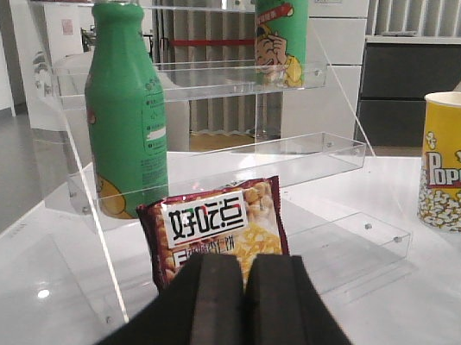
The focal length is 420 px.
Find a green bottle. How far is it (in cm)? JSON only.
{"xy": [123, 92], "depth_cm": 34.6}
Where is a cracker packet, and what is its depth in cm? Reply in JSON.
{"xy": [233, 219], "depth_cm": 38.5}
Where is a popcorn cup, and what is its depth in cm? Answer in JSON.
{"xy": [454, 176], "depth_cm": 56.0}
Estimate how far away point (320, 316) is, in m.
0.087
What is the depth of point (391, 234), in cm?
58.4
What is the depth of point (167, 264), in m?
0.352
